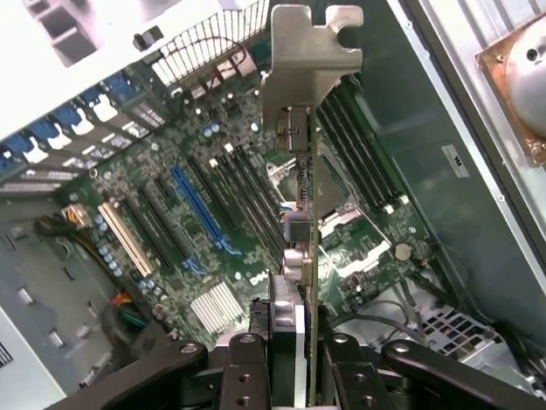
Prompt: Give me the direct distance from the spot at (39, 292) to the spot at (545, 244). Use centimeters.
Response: About 37.9 cm apart.

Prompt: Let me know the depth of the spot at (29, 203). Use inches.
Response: Its depth is about 12.2 in.

